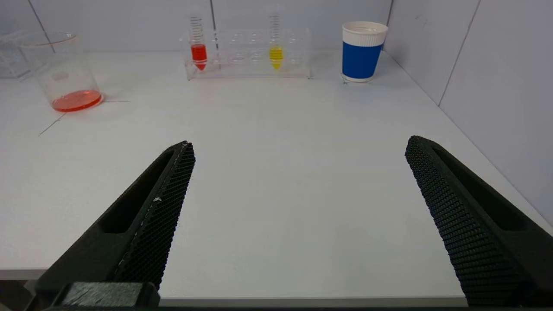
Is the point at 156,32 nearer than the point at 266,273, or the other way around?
the point at 266,273

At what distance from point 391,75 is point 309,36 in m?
0.191

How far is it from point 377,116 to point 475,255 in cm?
36.4

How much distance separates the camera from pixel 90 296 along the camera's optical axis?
0.197ft

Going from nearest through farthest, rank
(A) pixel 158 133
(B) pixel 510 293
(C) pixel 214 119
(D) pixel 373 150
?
(B) pixel 510 293, (D) pixel 373 150, (A) pixel 158 133, (C) pixel 214 119

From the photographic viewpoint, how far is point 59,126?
1.325ft

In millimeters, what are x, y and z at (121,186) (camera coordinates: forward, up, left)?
(306, -30, 171)

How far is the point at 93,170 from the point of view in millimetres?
327

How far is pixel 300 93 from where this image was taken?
0.486m

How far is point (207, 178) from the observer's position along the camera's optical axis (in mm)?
315

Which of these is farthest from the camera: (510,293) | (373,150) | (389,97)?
(389,97)

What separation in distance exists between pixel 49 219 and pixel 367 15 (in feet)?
2.218

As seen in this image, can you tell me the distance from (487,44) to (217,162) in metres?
0.357

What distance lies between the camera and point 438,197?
10.0 cm

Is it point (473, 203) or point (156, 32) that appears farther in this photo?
point (156, 32)

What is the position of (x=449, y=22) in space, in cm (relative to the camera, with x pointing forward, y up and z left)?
(41.2, 20.2, -25.3)

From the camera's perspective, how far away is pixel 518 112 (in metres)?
0.295

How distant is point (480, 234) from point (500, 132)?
0.316 meters

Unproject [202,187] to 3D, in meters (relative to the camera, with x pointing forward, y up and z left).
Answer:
(0.303, -0.031, 0.082)

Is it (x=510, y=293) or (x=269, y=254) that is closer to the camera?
(x=510, y=293)

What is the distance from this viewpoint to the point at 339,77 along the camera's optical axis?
0.539m

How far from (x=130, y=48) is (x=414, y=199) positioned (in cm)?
70.3

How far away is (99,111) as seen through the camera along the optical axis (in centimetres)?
44.1
